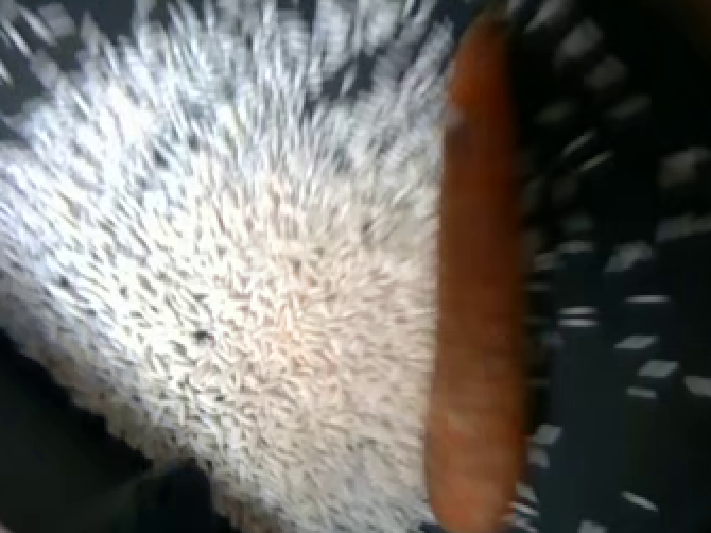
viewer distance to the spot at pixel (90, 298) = 20 cm
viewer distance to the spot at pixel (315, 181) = 18 cm
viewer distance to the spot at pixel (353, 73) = 18 cm
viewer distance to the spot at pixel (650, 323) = 18 cm
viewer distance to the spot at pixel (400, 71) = 17 cm
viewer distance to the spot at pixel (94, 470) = 21 cm
